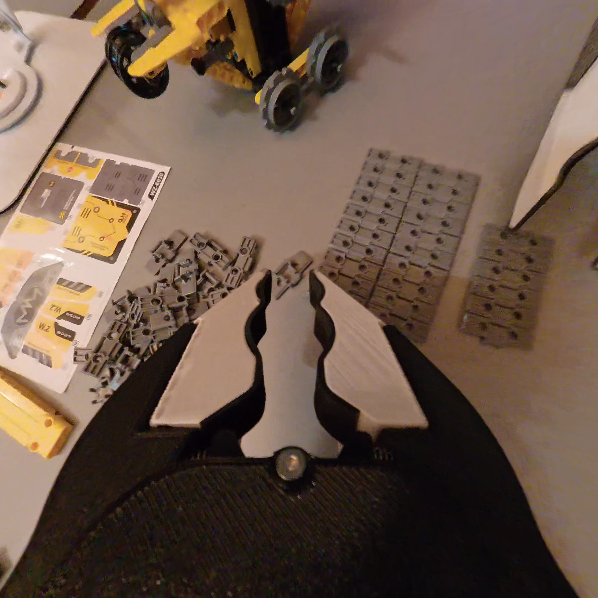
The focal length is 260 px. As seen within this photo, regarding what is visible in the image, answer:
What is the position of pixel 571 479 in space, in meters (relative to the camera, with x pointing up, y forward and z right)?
(-0.095, 0.140, 0.143)

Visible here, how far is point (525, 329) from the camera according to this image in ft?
0.512

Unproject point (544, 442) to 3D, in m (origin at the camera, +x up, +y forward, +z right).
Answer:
(-0.078, 0.145, 0.134)

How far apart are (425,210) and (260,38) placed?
16.3 cm

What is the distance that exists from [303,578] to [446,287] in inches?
6.65

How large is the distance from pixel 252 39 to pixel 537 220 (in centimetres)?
22.9

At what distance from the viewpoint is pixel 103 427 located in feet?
0.201

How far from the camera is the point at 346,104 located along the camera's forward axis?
8.34 inches

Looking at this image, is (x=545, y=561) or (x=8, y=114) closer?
(x=545, y=561)

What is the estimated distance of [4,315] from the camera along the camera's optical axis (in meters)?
0.205

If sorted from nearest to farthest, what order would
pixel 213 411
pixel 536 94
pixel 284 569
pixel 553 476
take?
pixel 284 569 < pixel 213 411 < pixel 553 476 < pixel 536 94

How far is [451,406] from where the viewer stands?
68 mm

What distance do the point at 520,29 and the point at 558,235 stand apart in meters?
0.175

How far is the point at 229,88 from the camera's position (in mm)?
230

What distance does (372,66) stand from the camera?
0.712 feet

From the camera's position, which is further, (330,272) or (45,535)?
(330,272)

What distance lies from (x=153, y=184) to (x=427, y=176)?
21.4cm

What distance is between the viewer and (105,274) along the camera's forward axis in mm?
203

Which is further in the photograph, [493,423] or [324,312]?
[493,423]

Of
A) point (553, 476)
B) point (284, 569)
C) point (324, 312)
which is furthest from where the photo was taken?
point (553, 476)

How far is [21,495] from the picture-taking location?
0.173 metres

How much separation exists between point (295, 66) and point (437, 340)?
0.220 m

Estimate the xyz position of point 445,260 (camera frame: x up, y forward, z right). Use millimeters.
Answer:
(24, 168, 93)
